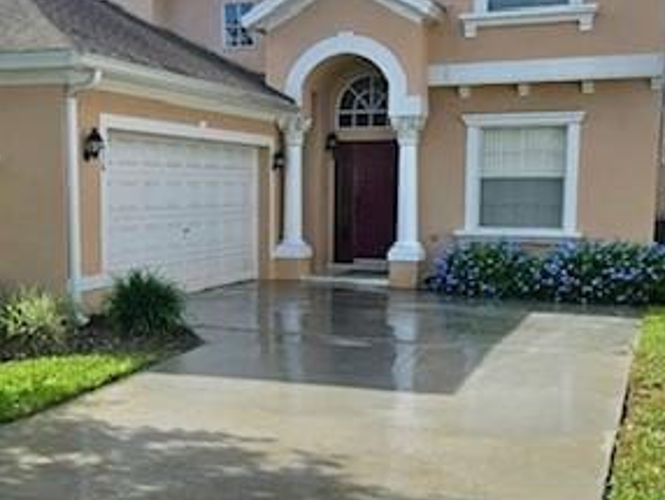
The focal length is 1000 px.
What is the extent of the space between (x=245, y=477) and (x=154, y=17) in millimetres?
16336

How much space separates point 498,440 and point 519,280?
9387 mm

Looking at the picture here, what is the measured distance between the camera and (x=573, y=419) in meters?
8.14

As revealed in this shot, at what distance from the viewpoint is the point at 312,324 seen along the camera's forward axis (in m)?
13.1

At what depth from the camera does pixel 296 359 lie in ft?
34.8

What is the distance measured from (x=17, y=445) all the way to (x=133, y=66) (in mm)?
7042

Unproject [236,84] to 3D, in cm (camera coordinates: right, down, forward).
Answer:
(-162, -273, 1670)

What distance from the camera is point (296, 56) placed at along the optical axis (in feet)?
59.8

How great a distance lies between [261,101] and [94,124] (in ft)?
16.0

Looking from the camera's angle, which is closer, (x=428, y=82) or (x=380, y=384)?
(x=380, y=384)

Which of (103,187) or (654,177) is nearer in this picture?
(103,187)

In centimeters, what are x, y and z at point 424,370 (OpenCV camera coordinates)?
(91, 122, 1009)

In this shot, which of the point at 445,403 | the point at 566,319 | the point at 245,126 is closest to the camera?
the point at 445,403

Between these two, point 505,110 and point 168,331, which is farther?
point 505,110

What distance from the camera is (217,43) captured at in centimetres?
2114

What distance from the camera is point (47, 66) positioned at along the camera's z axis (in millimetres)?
11918

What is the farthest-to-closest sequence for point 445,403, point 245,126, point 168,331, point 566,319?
1. point 245,126
2. point 566,319
3. point 168,331
4. point 445,403

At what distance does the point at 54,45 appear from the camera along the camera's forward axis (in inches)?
470

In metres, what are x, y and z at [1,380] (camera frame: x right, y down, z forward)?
(-3.06, 1.20, 9.02)

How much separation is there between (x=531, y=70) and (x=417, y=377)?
9.10m

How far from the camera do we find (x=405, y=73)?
1755cm

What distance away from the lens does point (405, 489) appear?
6235 millimetres

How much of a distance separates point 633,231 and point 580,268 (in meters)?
1.47
